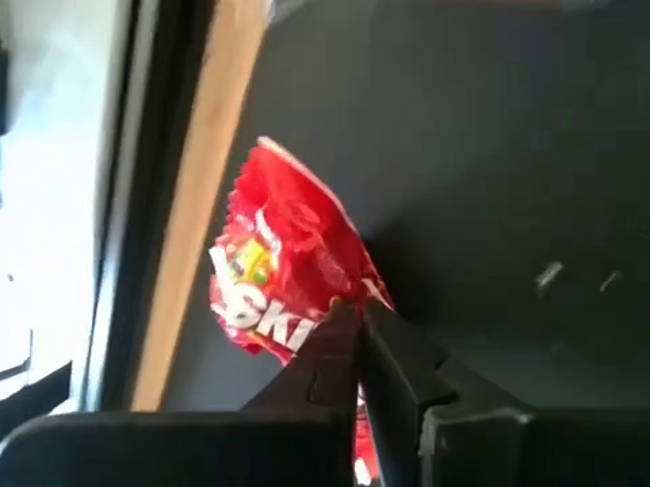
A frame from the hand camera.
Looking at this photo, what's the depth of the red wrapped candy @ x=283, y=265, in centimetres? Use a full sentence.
Along the camera's viewing axis, the red wrapped candy @ x=283, y=265 is 10.2 cm out.
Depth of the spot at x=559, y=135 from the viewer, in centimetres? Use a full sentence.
The spot at x=559, y=135 appears at a camera distance of 8.5 cm.
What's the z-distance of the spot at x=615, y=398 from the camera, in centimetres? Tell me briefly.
The spot at x=615, y=398 sits 8.9 cm from the camera.
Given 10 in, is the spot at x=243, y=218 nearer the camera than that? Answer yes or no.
yes
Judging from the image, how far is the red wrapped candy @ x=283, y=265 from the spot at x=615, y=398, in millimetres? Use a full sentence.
The direct distance between the red wrapped candy @ x=283, y=265 and the spot at x=615, y=398 works out to 75 mm.
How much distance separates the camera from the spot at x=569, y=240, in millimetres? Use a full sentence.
Relative to the camera, the spot at x=569, y=240 sits at a depth of 88 mm.
